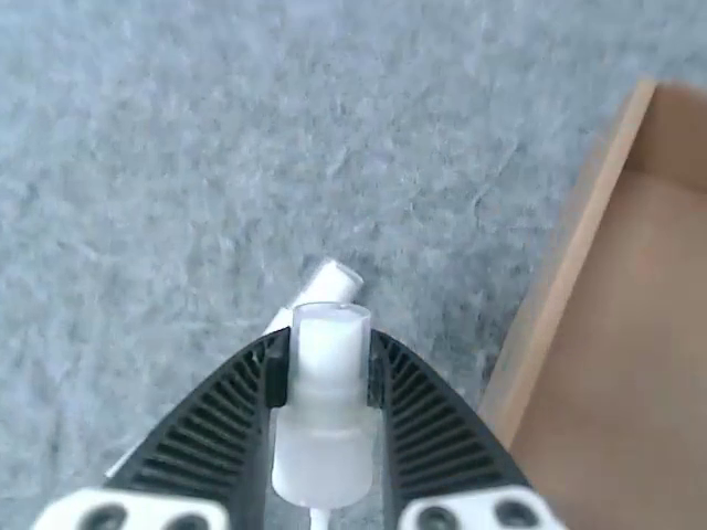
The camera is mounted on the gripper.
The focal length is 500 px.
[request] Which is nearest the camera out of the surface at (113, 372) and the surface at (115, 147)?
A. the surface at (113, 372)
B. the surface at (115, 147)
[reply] A. the surface at (113, 372)
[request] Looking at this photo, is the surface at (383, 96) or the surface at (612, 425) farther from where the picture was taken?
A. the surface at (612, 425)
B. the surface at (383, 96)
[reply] B. the surface at (383, 96)
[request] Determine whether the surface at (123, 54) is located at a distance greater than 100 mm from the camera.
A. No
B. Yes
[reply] B. Yes
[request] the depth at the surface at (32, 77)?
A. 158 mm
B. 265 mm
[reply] B. 265 mm
